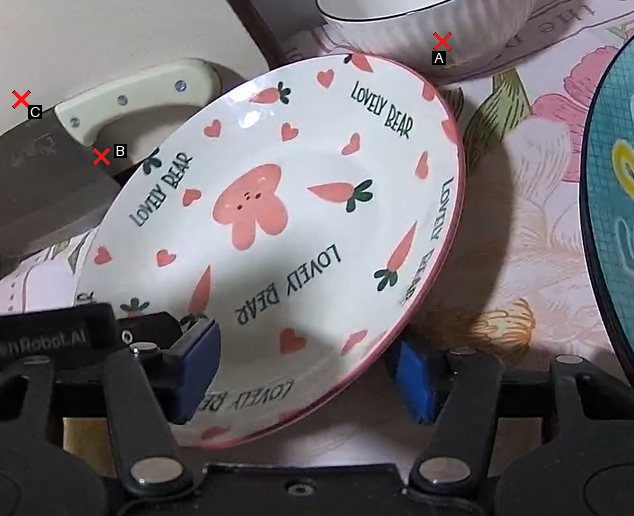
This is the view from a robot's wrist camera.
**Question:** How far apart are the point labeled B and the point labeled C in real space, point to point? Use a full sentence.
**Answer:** The distance from the point labeled B to the point labeled C is 7.6 cm.

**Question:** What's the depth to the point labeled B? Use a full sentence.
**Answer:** The estimated depth of the point labeled B from the camera is 30.8 cm.

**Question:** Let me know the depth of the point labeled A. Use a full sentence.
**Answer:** The point labeled A appears at a camera distance of 18.6 cm.

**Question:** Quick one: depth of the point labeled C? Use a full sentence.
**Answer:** Along the camera's viewing axis, the point labeled C is 28.5 cm out.

